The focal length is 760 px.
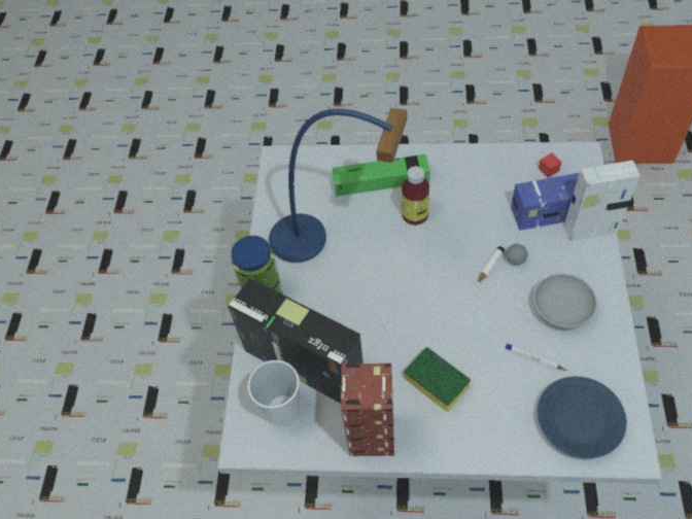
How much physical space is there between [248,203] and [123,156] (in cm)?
52.9

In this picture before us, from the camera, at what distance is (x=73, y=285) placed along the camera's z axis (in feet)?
7.96

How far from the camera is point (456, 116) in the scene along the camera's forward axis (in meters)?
2.71

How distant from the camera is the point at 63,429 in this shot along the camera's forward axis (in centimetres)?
215.9

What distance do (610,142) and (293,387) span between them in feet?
5.86

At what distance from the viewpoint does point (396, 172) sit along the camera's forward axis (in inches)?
59.02

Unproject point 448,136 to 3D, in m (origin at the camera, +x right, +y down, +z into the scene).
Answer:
(0.360, -0.432, 2.667)

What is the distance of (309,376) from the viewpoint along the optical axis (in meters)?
1.26

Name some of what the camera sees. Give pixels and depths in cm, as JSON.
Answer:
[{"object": "marker", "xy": [490, 264], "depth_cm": 139.8}, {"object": "box", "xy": [600, 200], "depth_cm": 133.3}]

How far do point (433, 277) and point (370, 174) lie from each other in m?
0.25

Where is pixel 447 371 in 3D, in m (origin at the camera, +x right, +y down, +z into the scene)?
(0.169, 0.187, 1.269)

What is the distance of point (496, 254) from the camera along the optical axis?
140.8 centimetres

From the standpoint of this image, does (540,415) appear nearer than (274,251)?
Yes

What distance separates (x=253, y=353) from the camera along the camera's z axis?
1330 mm

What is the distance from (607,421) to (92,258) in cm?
179.0

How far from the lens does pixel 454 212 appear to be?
148.5 centimetres

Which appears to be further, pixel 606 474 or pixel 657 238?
pixel 657 238

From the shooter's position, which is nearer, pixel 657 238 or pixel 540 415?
pixel 540 415
